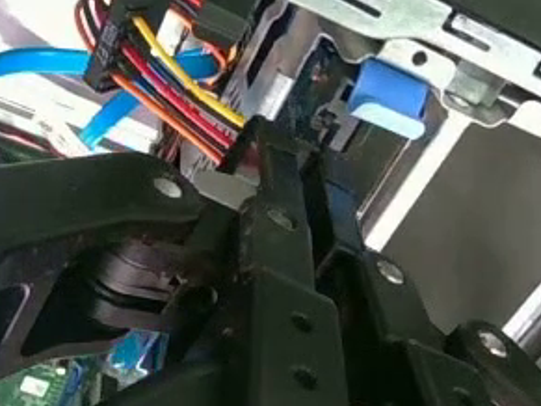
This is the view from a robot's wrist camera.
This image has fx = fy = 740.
The depth of pixel <307, 297> is 0.10 m.
The z-distance from the camera to pixel <318, 159> is 0.15 m.
Pixel <512, 110> lies at roughly 0.17 m from the camera.
In camera coordinates, pixel <231, 40> has a depth of 0.14 m.
Pixel <294, 339> sits 0.09 m from the camera.
Pixel <71, 388> lies at roughly 0.37 m from the camera.
Along the camera's viewing axis, pixel <235, 15> is 0.14 m out.
In the real scene, pixel <318, 159> and pixel <307, 297> are separated by 0.06 m, point to point.
